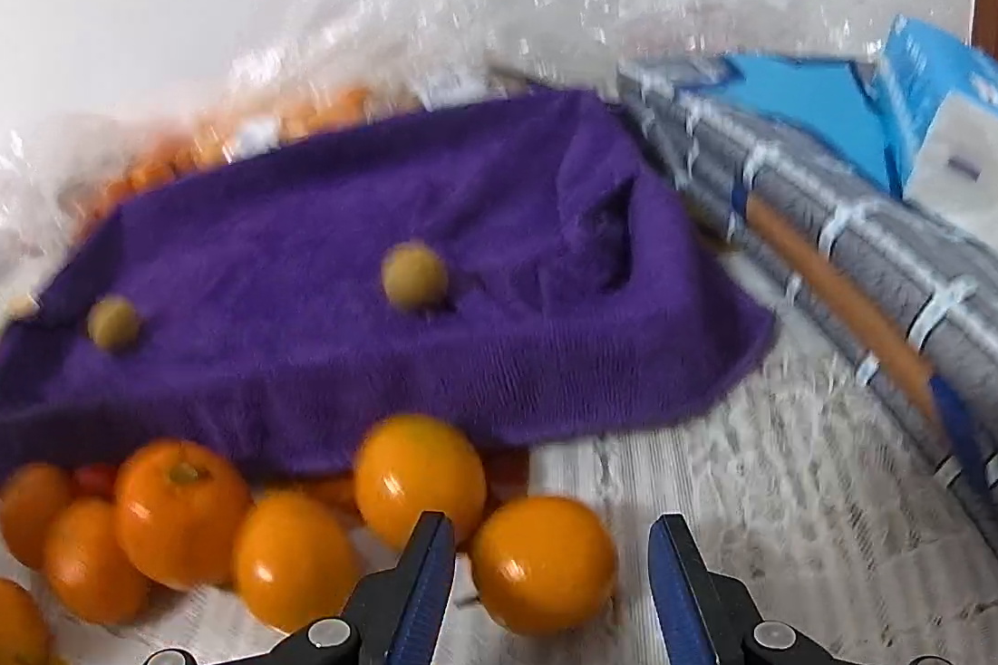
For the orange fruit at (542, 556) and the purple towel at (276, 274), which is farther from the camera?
purple towel

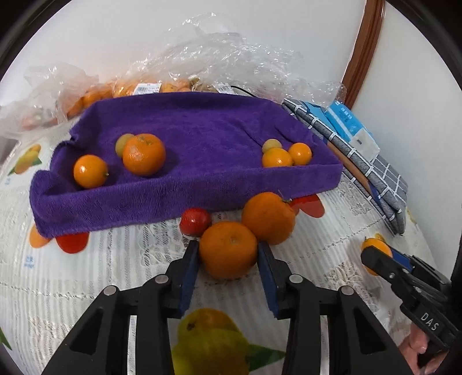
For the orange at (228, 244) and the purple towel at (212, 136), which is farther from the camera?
purple towel

